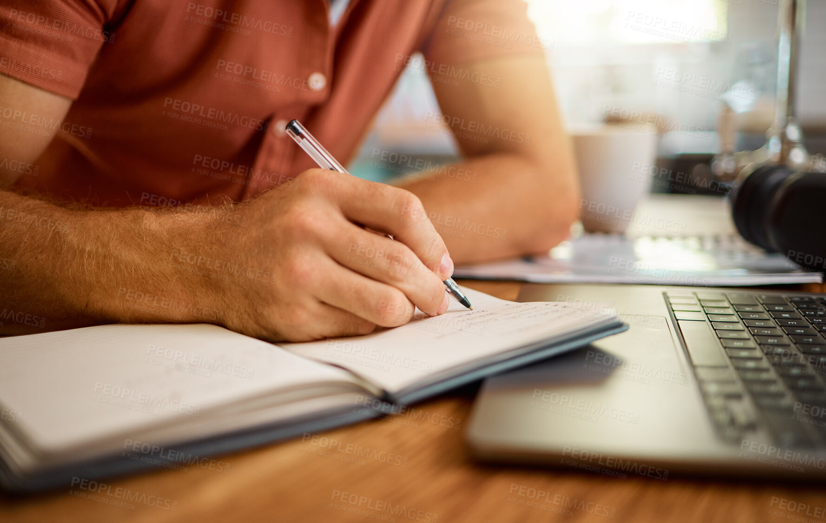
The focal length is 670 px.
Tell me how much more distant the white mug at column 613, row 173 is than the laptop key at column 702, row 345. Use mm. 332 mm
How far back from the lens is point column 629, row 151? Use mm. 619 mm
What's the depth to point column 212, row 437? Use mm. 228 mm
